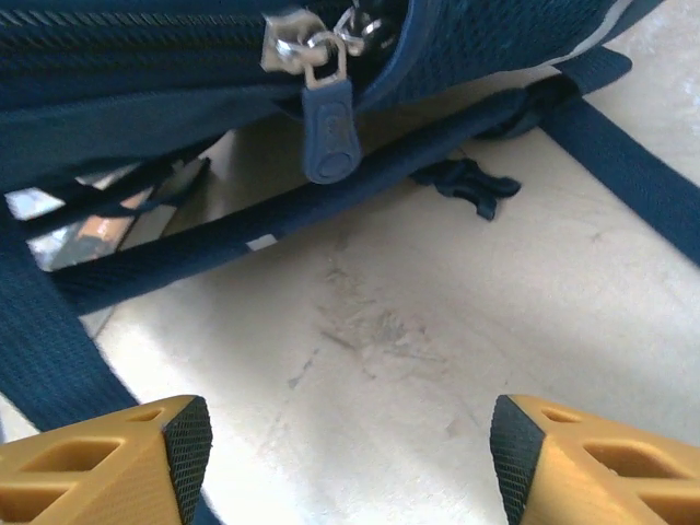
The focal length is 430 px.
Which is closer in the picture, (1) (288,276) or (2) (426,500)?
(2) (426,500)

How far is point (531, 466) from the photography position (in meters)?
0.076

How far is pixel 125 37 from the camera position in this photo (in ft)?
0.332

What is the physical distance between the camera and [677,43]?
225 mm

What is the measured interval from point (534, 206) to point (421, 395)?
0.357 ft

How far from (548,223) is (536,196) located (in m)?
0.019

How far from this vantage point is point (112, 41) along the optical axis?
0.329ft

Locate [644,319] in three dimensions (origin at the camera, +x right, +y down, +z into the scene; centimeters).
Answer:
(11.6, 2.3, 16.6)

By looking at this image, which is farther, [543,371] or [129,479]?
[543,371]

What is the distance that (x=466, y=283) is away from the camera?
0.212 m

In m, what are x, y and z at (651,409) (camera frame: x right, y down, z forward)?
(0.107, 0.053, 0.151)

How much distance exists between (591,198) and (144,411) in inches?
8.04

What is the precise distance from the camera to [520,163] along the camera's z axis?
23.3cm

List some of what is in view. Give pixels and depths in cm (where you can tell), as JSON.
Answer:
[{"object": "small buckle", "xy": [473, 184], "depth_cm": 23.5}, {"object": "dark strap", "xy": [328, 208]}, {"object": "navy backpack", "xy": [153, 66], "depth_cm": 10.7}]

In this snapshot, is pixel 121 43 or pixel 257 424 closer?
pixel 121 43

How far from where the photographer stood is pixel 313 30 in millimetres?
115

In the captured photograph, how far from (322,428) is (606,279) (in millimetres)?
145

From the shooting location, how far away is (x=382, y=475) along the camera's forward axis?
184 millimetres
